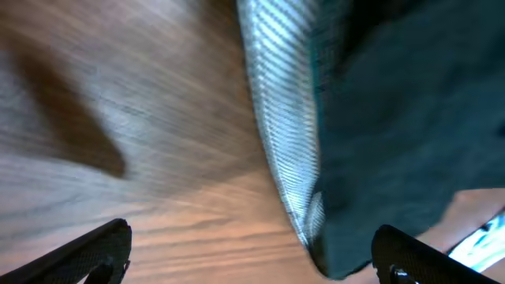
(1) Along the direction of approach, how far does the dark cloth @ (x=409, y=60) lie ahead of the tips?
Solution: 52 mm.
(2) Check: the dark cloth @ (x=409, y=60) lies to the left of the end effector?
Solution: No.
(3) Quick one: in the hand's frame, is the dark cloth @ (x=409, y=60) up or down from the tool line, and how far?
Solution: Up 55 mm.
